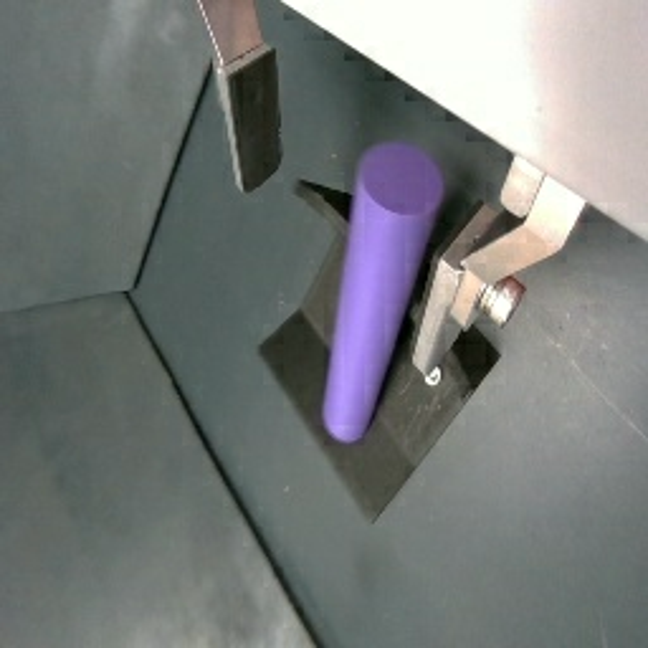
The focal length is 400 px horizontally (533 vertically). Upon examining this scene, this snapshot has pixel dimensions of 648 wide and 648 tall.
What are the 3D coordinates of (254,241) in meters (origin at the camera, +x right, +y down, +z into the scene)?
(-0.052, -0.052, 0.331)

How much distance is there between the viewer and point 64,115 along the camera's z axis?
34.6 cm

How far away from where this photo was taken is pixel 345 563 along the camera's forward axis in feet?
1.000

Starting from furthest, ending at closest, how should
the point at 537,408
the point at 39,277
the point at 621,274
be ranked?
the point at 39,277
the point at 537,408
the point at 621,274

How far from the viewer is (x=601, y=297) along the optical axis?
0.204 m

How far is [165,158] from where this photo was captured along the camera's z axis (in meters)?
0.364

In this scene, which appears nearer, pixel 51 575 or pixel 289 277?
pixel 289 277

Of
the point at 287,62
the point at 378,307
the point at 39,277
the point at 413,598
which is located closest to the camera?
the point at 378,307

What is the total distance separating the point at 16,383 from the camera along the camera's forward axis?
0.399m

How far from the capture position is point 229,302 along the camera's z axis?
0.352m

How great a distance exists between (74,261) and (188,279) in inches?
5.15

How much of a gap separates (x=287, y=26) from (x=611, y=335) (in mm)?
264

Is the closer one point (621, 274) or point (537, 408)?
point (621, 274)

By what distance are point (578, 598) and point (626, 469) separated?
0.207 ft

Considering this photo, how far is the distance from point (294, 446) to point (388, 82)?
215mm

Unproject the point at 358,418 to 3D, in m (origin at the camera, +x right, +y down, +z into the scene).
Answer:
(0.025, 0.043, 0.239)

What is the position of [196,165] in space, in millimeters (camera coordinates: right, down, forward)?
(-111, -109, 362)

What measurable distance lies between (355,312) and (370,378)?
41 mm

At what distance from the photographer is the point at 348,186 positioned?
0.280 meters

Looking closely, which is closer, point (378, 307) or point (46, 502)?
point (378, 307)

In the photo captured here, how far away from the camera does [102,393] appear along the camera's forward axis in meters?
0.392

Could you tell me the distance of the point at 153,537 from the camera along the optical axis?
345 millimetres

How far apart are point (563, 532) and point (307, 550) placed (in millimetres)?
187
